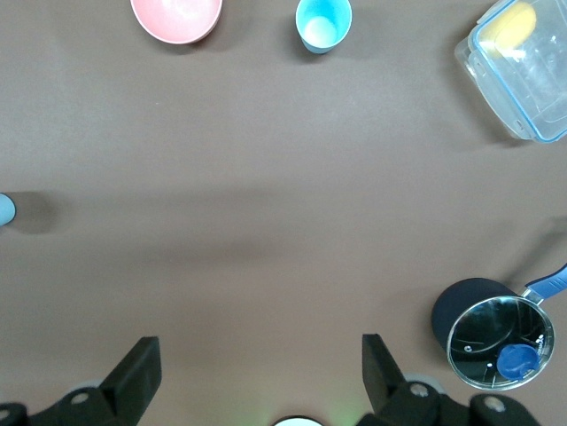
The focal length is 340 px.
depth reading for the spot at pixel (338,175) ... 58.8 cm
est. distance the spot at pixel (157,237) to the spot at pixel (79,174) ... 17.5 cm
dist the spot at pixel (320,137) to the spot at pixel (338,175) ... 7.2 cm
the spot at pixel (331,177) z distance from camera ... 58.9 cm
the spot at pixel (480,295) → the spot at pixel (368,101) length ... 36.6 cm
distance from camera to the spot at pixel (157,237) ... 62.3 cm
